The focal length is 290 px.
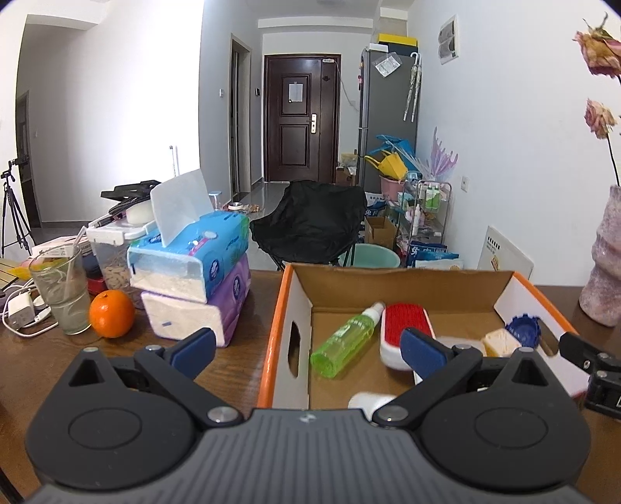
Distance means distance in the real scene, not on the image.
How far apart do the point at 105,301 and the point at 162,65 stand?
8.756 feet

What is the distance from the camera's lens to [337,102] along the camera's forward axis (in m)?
3.948

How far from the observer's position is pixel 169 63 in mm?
1938

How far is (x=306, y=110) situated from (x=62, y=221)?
386.2 centimetres

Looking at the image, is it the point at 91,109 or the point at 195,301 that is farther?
the point at 91,109

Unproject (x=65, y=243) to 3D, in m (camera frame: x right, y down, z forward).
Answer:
(-0.420, -0.027, 0.368)

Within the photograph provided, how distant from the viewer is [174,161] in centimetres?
231.9

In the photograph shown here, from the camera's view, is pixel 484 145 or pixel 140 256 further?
pixel 484 145

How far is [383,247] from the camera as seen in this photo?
1.967 meters

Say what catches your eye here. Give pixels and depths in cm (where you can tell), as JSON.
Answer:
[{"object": "green spray bottle", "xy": [343, 341], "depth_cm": 28.5}, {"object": "cardboard box", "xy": [289, 310], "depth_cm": 28.3}, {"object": "wooden table", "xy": [46, 360]}]

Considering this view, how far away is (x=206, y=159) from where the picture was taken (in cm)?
251.8

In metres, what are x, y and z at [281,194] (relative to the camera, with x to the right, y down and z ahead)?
(-0.375, -0.886, 3.890)

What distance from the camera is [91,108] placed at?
211.5cm

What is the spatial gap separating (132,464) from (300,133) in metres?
4.620

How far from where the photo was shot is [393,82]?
2.326 meters

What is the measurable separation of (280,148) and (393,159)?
8.159 feet

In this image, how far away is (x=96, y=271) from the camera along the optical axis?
356mm

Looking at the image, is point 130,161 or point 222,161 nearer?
point 130,161
